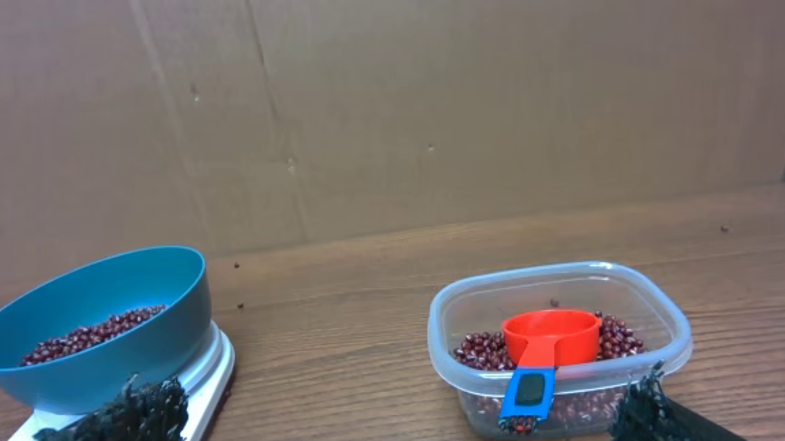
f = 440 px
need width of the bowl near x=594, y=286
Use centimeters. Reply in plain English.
The real-world width of the bowl near x=594, y=286 is close to 15.1 cm.
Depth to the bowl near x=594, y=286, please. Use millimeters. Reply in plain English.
The z-distance from the camera to the bowl near x=594, y=286 is 337 mm.
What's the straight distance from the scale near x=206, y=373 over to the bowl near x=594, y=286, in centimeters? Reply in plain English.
The distance of the scale near x=206, y=373 from the bowl near x=594, y=286 is about 31.6 cm.
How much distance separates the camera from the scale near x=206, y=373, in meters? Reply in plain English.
The camera sees the scale near x=206, y=373 at a depth of 0.360 m.
